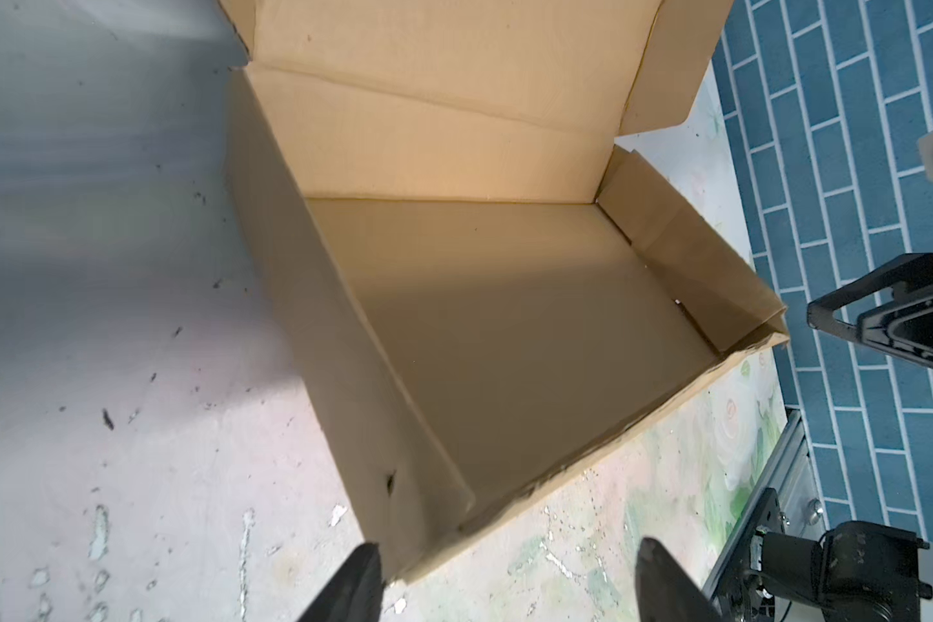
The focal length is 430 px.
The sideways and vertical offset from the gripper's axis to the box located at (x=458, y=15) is 21 millimeters to the left and 106 millimeters up.
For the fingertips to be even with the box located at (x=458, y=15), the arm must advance 157 millimeters.
